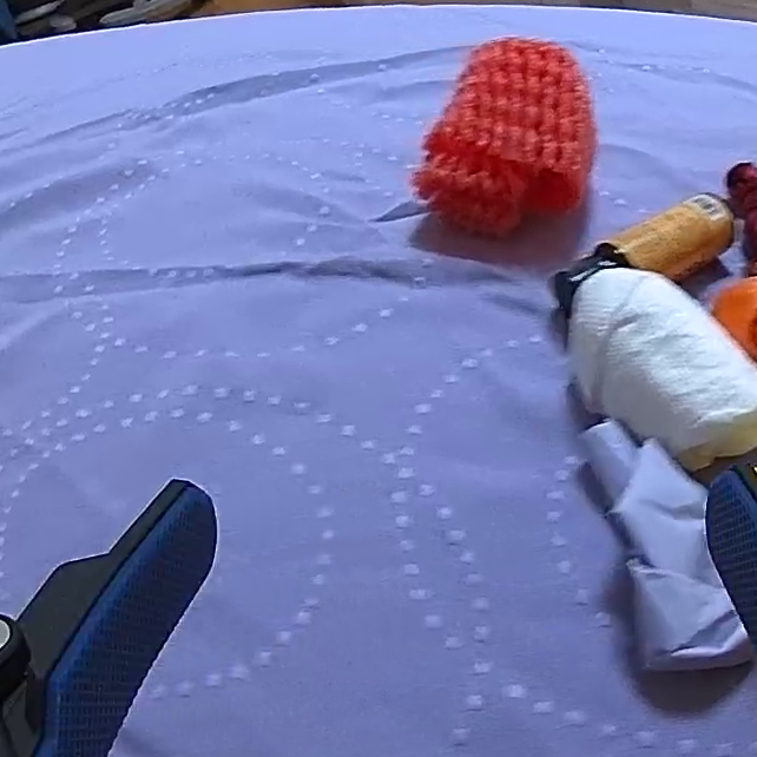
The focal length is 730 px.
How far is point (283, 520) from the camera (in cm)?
18.1
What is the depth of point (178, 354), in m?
0.225
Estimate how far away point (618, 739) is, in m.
0.135
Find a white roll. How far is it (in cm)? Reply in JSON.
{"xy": [655, 366], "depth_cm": 17.7}
